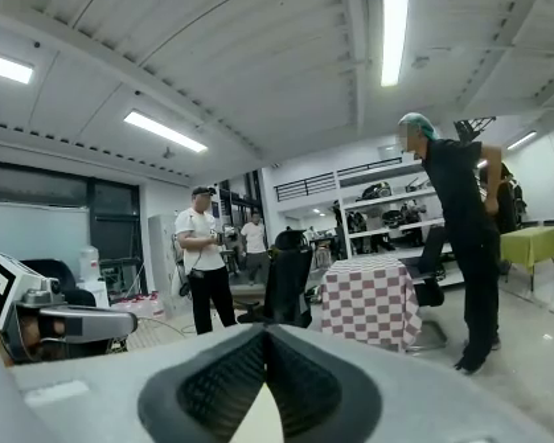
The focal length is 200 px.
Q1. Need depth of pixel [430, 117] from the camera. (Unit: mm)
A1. Approx. 2875 mm.

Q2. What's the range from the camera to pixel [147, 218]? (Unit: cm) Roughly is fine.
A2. Approx. 341 cm.

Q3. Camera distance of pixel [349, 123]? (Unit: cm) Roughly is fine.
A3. Approx. 333 cm.

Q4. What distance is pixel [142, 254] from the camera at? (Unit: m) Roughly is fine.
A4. Approx. 3.40 m.

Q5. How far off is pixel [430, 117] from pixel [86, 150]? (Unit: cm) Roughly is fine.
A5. Approx. 581 cm.

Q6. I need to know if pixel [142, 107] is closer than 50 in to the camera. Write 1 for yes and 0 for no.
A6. 0

